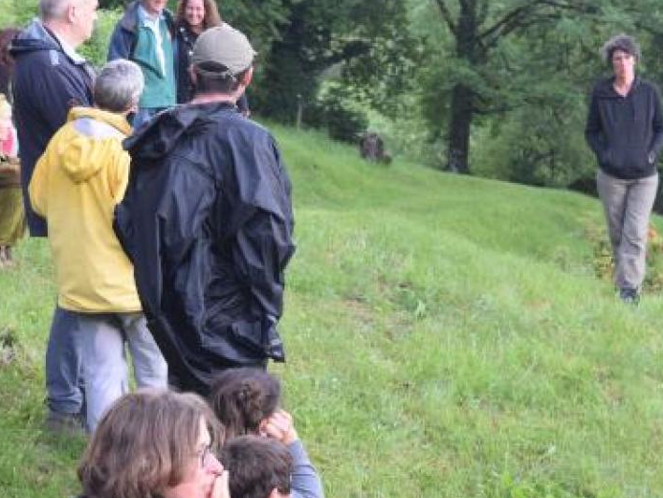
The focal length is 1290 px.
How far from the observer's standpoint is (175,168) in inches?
181

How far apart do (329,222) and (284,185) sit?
26.7 feet

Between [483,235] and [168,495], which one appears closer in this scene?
[168,495]

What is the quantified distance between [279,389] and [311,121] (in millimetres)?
28351

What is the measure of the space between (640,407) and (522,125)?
28814mm

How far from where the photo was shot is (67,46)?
236 inches

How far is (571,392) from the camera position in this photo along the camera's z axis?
8684 mm

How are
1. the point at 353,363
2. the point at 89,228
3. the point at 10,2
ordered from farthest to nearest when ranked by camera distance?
the point at 10,2 > the point at 353,363 > the point at 89,228

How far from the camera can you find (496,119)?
38.2m

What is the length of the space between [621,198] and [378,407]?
417cm

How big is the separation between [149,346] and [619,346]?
509cm

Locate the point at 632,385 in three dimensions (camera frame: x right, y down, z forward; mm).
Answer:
(2031, 915, 8991)

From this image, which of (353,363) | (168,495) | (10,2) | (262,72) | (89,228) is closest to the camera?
(168,495)

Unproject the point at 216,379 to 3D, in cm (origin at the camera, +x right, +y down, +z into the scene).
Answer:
(-41, 46, 463)

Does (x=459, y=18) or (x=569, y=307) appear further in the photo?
(x=459, y=18)

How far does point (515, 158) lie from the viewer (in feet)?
133

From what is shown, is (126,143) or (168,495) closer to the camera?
(168,495)

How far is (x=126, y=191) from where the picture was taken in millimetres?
4925

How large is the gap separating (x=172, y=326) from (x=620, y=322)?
6368 millimetres

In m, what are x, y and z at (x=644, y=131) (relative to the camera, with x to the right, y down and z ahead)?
(2.61, -0.99, 10.98)

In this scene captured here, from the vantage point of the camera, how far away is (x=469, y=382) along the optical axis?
8.47 meters

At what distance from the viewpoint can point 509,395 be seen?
846 cm

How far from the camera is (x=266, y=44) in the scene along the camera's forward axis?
28.9 metres
